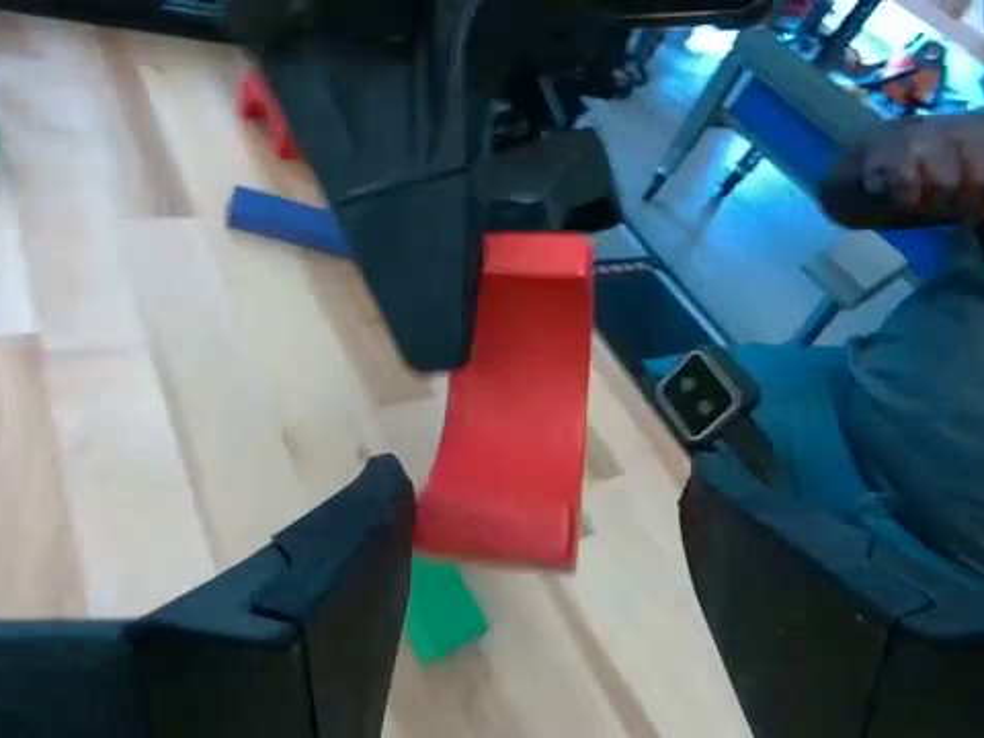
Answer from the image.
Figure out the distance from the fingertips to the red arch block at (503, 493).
0.9cm.
